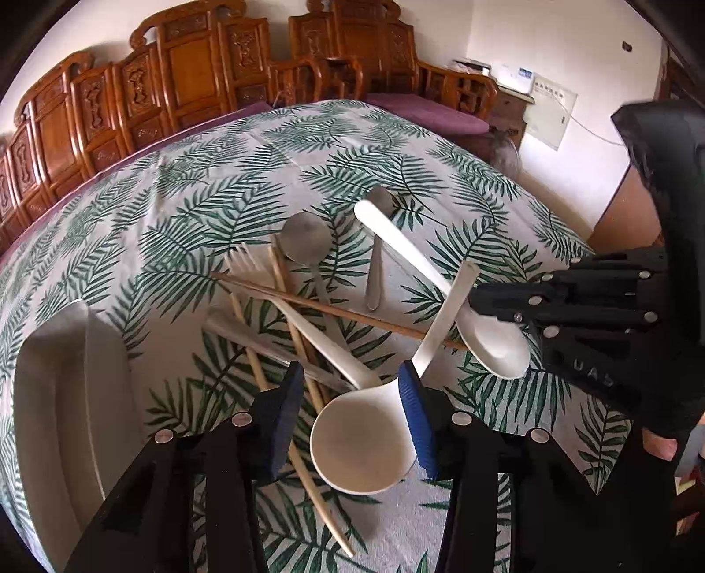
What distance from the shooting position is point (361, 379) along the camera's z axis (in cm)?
15.3

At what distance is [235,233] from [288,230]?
0.061 meters

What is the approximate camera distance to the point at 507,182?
34.7cm

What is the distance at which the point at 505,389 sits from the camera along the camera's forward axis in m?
0.161

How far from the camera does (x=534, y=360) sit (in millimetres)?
174

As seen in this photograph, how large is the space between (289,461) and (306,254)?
0.509ft

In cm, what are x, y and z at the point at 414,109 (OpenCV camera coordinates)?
(24.2, -74.2, 84.4)

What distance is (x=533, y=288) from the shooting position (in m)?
0.125

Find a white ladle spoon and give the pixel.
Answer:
[361,445]

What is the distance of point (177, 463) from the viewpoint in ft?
0.183

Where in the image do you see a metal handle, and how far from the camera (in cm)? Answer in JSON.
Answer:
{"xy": [264, 344], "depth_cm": 17.0}

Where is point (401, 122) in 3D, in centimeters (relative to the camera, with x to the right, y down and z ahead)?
(10.1, -36.6, 46.8)

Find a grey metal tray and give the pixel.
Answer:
(53, 396)

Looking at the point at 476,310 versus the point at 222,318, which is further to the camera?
the point at 222,318

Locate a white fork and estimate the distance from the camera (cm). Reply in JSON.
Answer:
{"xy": [247, 264], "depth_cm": 21.7}

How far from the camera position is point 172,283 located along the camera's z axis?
0.202 metres

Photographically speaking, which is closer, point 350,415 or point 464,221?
point 350,415

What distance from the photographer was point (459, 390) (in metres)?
0.162

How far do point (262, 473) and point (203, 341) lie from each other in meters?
0.139

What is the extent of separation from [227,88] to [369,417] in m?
1.292

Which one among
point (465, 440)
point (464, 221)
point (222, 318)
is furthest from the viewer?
point (464, 221)
